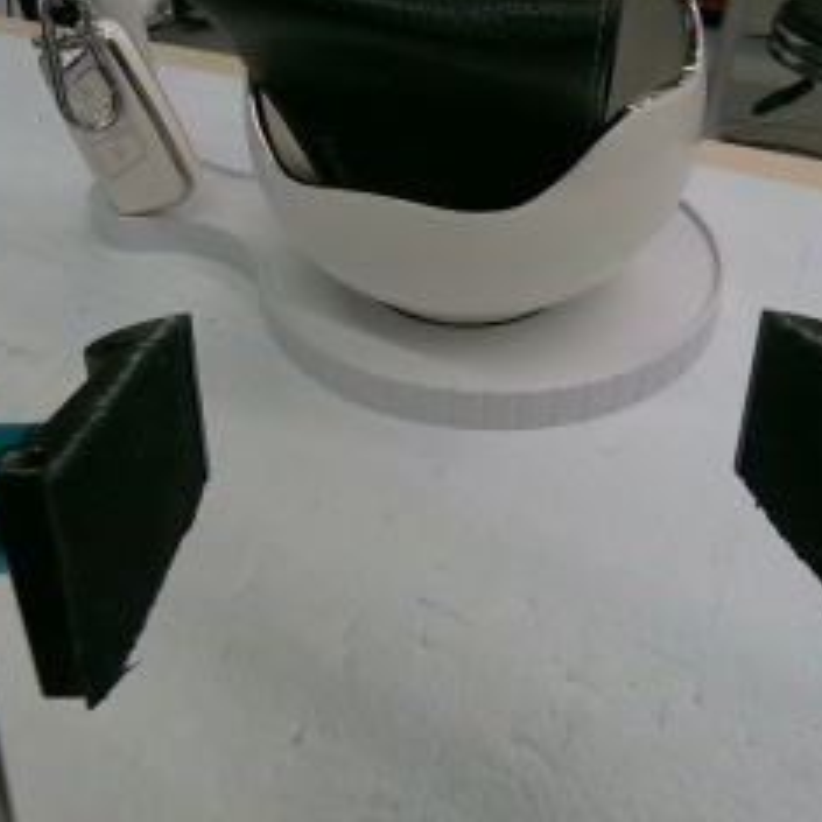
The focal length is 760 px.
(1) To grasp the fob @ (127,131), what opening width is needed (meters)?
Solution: about 0.035 meters
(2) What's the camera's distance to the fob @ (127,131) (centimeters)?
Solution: about 28.6 centimeters
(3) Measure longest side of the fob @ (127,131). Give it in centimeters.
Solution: about 6.8 centimeters
